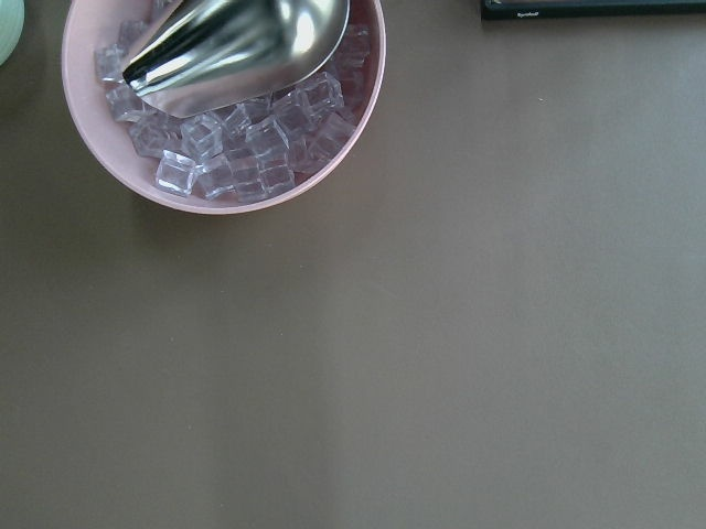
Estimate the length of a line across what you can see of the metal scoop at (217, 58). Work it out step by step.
Actual size ≈ 13.6 cm
Edges: (127, 58), (328, 58)
Apparent size = 328 − 127 = 201 px
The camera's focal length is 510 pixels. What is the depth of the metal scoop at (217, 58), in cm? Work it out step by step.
Distance from the camera = focal length × actual size / apparent size = 510 × 13.6 / 201 = 34.5 cm
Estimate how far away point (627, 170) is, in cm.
40.0
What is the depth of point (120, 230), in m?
0.414
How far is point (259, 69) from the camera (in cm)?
32.3
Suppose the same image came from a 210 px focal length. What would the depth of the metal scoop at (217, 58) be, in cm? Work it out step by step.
Distance from the camera = focal length × actual size / apparent size = 210 × 13.6 / 201 = 14.2 cm
